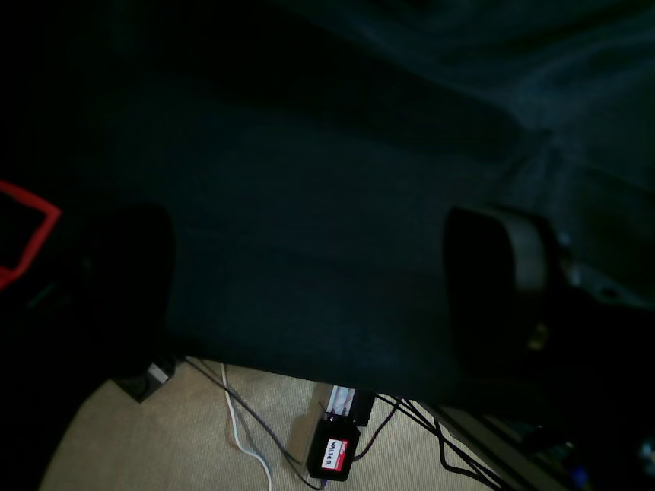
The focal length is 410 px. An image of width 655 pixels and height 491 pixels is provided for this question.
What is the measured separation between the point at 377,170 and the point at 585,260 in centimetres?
16.1

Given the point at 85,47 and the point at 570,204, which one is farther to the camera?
the point at 570,204

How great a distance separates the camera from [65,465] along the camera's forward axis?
2.707 feet

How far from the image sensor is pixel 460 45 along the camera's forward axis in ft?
0.804

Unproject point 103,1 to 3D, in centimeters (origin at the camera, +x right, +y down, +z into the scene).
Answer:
(-10.6, -11.6, 19.4)

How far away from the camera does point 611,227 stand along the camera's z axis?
286 mm

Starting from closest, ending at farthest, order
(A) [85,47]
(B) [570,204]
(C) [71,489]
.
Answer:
1. (A) [85,47]
2. (B) [570,204]
3. (C) [71,489]

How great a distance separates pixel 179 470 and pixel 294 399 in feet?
0.946

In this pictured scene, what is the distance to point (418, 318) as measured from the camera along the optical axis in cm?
25.6

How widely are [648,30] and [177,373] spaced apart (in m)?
0.895

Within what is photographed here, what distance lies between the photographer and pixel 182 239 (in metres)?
0.217

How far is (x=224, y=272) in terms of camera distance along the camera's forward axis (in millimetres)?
224

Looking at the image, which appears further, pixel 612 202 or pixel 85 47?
pixel 612 202

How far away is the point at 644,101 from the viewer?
0.284 m

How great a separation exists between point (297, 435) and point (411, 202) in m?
0.846

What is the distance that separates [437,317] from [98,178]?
0.678ft

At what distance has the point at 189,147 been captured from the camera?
212 mm

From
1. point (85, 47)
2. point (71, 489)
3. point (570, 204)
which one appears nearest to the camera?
point (85, 47)

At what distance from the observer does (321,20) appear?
8.75 inches

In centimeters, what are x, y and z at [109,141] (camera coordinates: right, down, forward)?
(-10.8, -5.1, 20.2)

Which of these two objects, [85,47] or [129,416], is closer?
[85,47]

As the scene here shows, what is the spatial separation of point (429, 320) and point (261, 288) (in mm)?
107

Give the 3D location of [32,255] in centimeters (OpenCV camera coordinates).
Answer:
(-13.9, 0.5, 19.0)
